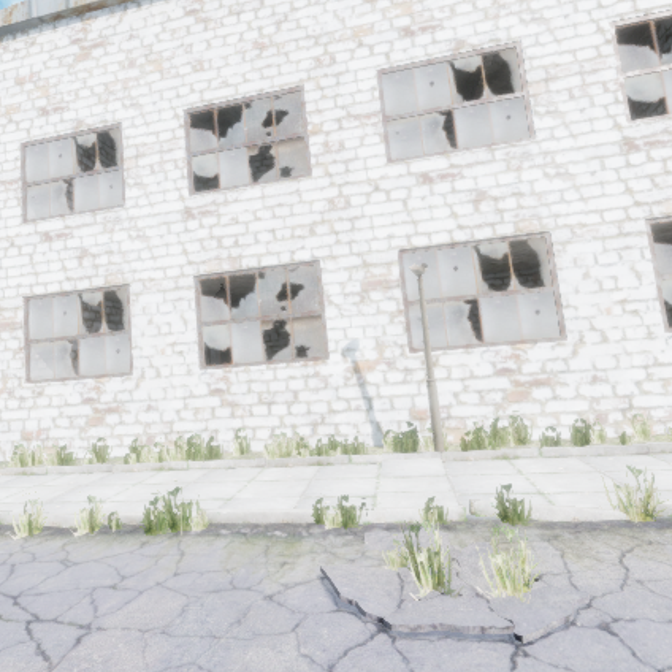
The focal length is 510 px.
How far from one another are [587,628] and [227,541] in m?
3.34

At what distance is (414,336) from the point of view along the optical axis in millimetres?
19736

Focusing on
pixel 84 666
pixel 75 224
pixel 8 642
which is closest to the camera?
pixel 84 666

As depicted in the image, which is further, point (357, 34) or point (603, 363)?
point (357, 34)

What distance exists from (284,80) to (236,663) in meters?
11.0

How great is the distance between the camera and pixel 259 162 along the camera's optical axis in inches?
810

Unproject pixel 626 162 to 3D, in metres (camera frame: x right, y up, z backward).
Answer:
(5.44, 3.35, -10.17)

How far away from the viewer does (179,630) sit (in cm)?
373

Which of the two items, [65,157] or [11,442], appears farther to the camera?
[65,157]

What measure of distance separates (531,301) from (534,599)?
16.6m

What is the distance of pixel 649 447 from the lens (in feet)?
27.9

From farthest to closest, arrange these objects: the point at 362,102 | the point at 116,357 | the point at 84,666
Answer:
the point at 116,357, the point at 362,102, the point at 84,666

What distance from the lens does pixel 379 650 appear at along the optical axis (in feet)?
11.3

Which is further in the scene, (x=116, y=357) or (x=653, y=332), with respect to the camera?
(x=116, y=357)

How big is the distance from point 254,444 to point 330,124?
280 inches

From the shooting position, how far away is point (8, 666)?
10.9ft

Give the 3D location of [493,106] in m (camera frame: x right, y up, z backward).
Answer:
(5.91, 8.81, -19.60)

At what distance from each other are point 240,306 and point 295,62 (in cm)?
1121

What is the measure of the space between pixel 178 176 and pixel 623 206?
361 inches

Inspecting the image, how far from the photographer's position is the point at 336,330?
35.1ft

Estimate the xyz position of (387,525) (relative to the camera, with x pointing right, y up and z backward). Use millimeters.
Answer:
(514, -2023, -5805)

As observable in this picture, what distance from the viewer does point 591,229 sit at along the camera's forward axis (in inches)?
402

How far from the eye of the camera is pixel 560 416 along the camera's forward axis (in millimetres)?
10204
